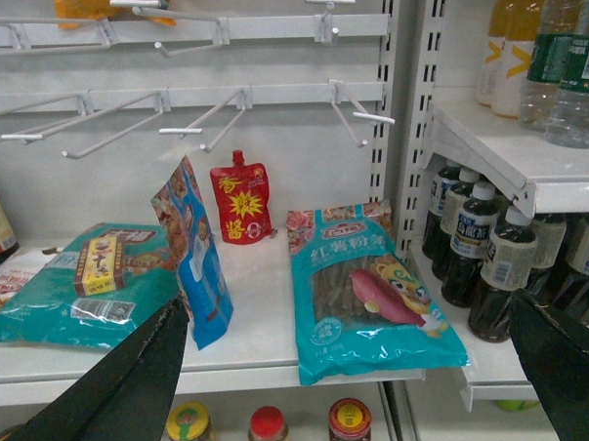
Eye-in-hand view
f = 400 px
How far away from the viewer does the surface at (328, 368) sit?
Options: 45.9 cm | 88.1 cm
45.9 cm
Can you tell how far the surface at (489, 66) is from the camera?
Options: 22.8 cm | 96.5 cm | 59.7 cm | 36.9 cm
59.7 cm
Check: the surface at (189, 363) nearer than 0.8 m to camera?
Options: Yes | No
Yes
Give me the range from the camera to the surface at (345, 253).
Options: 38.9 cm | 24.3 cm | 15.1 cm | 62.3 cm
62.3 cm
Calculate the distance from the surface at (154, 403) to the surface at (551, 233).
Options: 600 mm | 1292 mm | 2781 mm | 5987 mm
600 mm
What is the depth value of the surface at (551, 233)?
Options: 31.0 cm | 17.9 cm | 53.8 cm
53.8 cm
